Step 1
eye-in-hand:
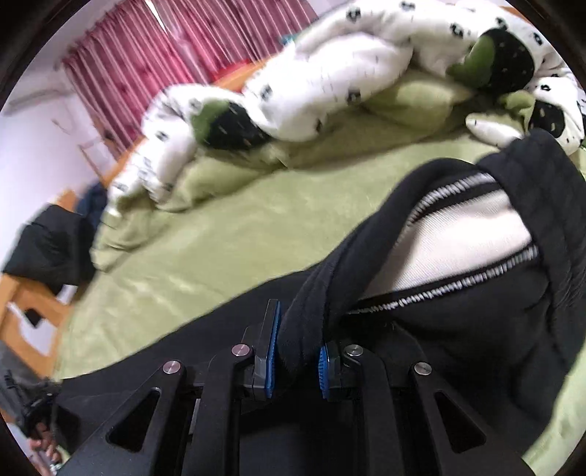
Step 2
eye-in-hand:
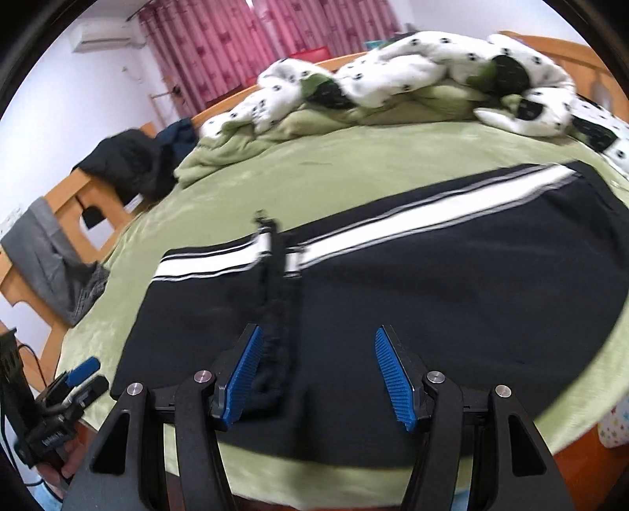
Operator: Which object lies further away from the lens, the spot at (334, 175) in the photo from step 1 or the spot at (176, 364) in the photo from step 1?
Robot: spot at (334, 175) in the photo from step 1
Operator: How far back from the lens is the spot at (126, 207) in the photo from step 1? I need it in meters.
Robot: 0.479
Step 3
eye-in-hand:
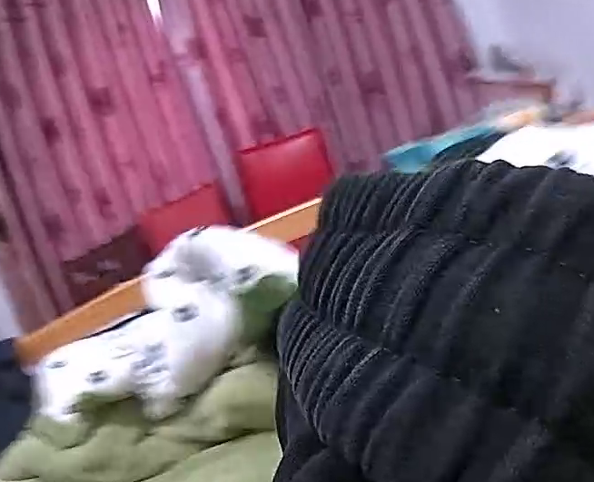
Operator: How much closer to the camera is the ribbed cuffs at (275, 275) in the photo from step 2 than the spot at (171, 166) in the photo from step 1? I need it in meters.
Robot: 0.188
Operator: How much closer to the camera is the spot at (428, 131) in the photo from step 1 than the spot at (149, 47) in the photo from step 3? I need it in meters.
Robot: 2.089
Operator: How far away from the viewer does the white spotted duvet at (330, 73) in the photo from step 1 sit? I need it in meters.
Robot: 0.243
